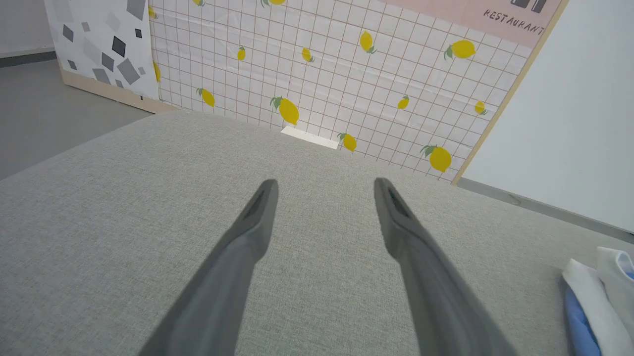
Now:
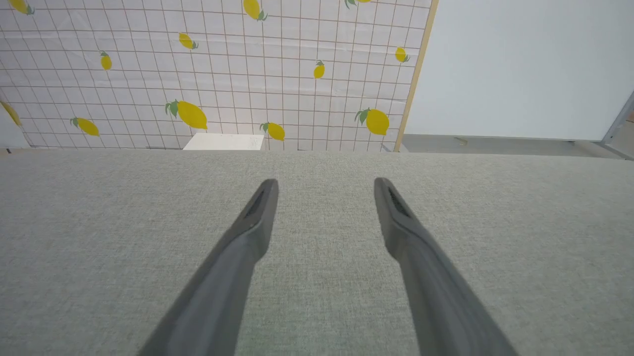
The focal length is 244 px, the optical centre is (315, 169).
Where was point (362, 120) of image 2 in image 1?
[427, 154]
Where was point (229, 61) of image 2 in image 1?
[333, 78]
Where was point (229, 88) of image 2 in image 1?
[325, 98]
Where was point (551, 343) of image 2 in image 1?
[533, 311]
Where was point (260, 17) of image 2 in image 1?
[370, 50]
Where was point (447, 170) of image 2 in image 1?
[495, 209]
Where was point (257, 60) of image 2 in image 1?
[355, 83]
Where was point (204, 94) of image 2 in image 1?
[304, 97]
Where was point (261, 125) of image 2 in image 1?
[339, 134]
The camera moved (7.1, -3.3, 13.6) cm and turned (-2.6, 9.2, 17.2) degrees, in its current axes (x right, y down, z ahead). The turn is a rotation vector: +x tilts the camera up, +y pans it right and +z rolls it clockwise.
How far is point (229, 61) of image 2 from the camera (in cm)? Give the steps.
Match in image 1: (333, 78)
Lens distortion: small
Corrected for the turn = (333, 78) rotated by (2.6, -9.2, -17.2) degrees = (264, 69)
Shift in x = 264 - 229 = 35 px
Pixels from centre = 264 - 315 = -51 px
Depth = (focal length · move right - pixels from centre · move ahead) / shift = (244 · 7.1 - (-51) · 13.6) / 35 = (1732.4 - (-693.6)) / 35 = 2426 / 35 = 69.3 cm
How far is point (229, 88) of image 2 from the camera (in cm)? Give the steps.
Match in image 1: (325, 98)
Lens distortion: small
Corrected for the turn = (325, 98) rotated by (2.6, -9.2, -17.2) degrees = (262, 91)
Shift in x = 262 - 229 = 33 px
Pixels from centre = 262 - 315 = -53 px
Depth = (focal length · move right - pixels from centre · move ahead) / shift = (244 · 7.1 - (-53) · 13.6) / 33 = (1732.4 - (-720.8)) / 33 = 2453.2 / 33 = 74.3 cm
